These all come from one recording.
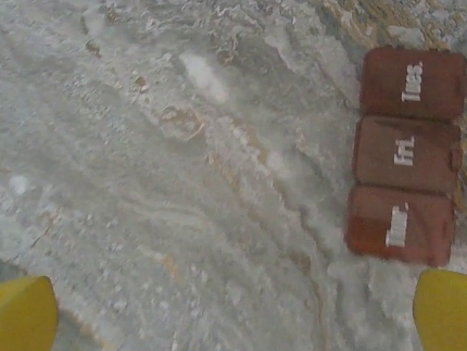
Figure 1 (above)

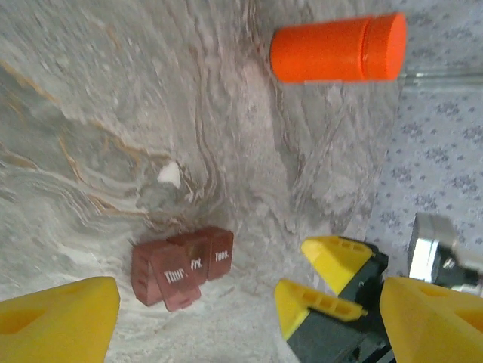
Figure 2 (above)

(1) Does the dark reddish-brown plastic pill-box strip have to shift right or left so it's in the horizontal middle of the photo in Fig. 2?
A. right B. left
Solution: A. right
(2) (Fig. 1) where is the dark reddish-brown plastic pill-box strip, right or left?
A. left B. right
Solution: B. right
